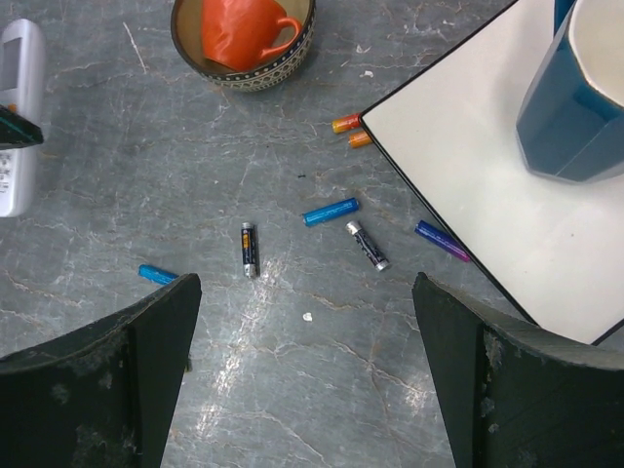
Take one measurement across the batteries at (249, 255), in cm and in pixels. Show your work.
True size ≈ 4.3 cm
Edge pixels: (247, 222), (251, 277)
Apparent size = √((251 − 247)² + (277 − 222)²) = 55 px
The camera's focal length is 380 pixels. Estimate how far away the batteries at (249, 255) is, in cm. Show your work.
Distance = focal length × true size ÷ apparent size = 380 × 4.3 ÷ 55 = 29.7 cm
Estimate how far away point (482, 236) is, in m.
0.260
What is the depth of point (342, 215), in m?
0.295
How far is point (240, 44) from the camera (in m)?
0.283
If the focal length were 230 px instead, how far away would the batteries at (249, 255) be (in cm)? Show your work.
Distance = focal length × true size ÷ apparent size = 230 × 4.3 ÷ 55 = 18.0 cm
